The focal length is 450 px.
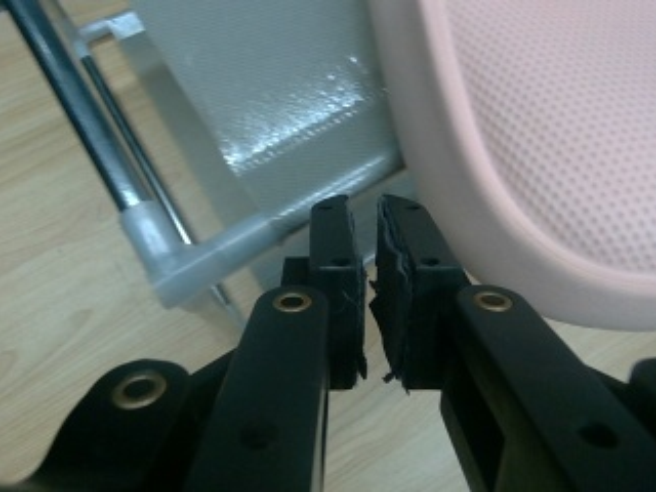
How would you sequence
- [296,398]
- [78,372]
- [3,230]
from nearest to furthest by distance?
[296,398] < [78,372] < [3,230]

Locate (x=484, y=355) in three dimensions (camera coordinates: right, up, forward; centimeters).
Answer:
(2.3, -1.6, 6.6)

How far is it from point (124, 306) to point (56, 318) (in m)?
0.043

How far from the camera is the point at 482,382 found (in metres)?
0.067

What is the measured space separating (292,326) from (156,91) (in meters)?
0.319

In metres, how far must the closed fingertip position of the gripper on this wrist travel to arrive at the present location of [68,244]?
0.267

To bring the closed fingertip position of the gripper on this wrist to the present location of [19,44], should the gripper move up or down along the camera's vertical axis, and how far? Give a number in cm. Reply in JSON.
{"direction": "up", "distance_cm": 16.1}

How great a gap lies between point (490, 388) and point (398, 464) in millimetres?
248

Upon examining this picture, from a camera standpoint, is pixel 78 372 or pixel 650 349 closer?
pixel 78 372

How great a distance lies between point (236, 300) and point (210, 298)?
18 mm

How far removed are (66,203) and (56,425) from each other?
0.145 metres

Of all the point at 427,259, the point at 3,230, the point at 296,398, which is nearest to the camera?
the point at 296,398

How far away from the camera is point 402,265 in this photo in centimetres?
9.2

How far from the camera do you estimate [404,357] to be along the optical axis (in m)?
0.090

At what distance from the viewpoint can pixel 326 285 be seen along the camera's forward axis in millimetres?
88

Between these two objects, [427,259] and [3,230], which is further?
[3,230]

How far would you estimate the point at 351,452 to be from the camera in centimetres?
28.1

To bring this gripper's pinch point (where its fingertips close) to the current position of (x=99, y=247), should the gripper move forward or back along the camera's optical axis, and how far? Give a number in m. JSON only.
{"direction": "forward", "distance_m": 0.190}

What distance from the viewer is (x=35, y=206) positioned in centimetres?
30.7

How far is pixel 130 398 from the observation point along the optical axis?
60 millimetres

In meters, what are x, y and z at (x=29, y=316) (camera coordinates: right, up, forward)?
(-0.193, -0.046, 0.287)

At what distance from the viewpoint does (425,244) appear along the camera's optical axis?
92 mm

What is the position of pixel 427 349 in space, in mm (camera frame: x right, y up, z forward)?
(20, -21, 88)

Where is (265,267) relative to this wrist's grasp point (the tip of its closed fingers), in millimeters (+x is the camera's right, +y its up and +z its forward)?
(-55, -8, 193)

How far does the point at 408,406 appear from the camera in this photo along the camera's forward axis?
0.956 feet

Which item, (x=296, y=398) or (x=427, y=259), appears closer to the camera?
(x=296, y=398)
